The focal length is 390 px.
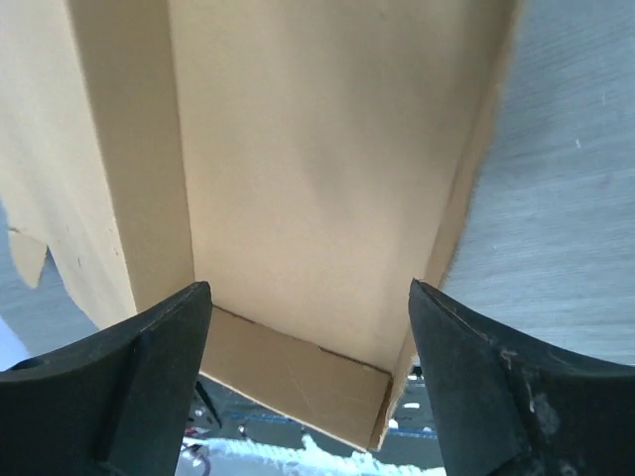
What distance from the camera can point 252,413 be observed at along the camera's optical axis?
1.302 feet

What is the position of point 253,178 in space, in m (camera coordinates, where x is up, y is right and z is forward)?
(0.042, -0.038, 0.256)

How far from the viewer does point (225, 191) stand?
271 millimetres

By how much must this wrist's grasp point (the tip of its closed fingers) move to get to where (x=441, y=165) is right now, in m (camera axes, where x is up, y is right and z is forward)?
(0.058, 0.069, 0.054)

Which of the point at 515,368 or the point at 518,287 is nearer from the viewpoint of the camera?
the point at 515,368

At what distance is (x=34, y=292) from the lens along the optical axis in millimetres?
470

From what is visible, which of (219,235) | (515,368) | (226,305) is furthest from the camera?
(226,305)

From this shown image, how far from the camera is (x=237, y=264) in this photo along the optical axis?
30.2 cm

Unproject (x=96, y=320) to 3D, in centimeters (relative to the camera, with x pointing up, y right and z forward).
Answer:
(-7.3, -20.1, 36.1)

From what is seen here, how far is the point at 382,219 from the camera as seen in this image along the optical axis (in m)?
0.23

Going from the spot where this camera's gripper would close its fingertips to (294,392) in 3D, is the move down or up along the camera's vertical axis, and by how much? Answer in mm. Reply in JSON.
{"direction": "down", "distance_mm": 90}

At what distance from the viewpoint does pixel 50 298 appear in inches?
18.22

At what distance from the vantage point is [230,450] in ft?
1.52

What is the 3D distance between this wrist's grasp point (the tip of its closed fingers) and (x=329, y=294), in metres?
0.13

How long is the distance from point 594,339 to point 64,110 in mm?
324

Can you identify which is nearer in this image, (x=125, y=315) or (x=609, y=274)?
(x=609, y=274)

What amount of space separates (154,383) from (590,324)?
225 millimetres

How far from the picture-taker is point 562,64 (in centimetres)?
16.2

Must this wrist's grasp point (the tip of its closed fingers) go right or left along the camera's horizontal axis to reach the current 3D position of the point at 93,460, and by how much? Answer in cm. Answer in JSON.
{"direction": "left", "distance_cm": 4.0}

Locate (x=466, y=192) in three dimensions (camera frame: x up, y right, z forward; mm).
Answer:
(26, 81, 203)

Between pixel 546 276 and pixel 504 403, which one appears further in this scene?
pixel 546 276

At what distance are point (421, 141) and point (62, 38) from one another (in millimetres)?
184

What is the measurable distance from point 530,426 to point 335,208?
184 mm

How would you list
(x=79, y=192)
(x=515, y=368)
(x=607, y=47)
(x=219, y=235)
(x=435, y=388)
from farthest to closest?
(x=219, y=235), (x=79, y=192), (x=607, y=47), (x=435, y=388), (x=515, y=368)

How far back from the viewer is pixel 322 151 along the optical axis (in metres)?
0.23

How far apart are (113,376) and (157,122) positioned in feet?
0.65

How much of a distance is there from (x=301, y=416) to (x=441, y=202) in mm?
171
